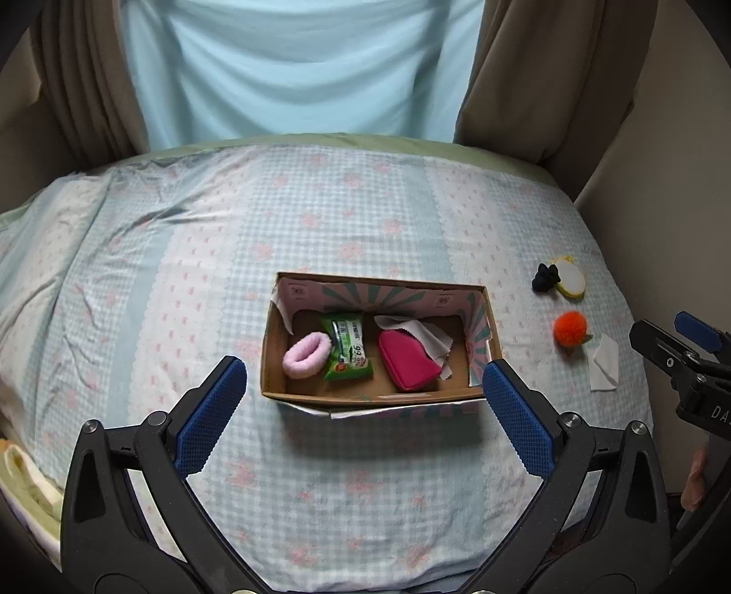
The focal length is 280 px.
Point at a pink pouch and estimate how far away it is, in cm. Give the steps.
Pixel: (410, 366)
Edges: (381, 332), (426, 385)
Span in the image = sqrt((426 - 381)^2 + (385 - 332)^2) = 70 px
True span ≈ 10.4 cm
Depth = focal length * true span / span in the image = 280 * 10.4 / 70 = 41.6 cm
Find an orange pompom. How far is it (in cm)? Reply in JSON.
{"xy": [569, 328], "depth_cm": 43.2}
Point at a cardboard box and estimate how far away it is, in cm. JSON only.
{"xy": [460, 310], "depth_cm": 46.5}
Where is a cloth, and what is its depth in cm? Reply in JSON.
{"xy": [166, 287], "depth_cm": 45.5}
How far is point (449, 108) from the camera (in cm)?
88.3
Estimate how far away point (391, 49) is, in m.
0.700
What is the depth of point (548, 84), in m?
0.553
